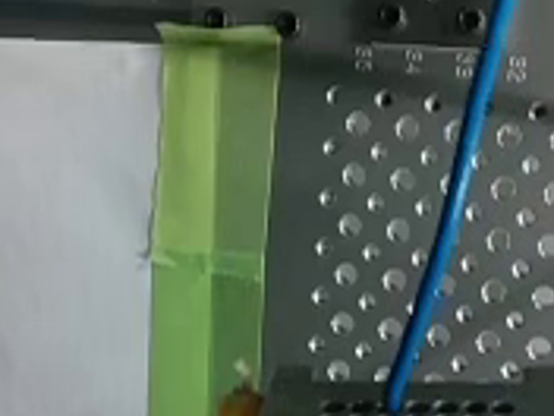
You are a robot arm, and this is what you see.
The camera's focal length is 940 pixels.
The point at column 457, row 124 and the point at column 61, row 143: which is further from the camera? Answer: The point at column 61, row 143.
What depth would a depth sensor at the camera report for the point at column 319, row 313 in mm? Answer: 385 mm.
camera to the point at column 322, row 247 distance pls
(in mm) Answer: 385 mm.
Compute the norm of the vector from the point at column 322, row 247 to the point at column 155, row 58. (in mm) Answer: 103 mm.
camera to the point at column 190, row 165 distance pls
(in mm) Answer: 401 mm.
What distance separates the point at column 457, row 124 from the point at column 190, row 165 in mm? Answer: 113 mm.
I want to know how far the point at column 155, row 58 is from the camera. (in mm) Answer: 405 mm.
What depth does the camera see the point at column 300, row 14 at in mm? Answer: 382 mm.
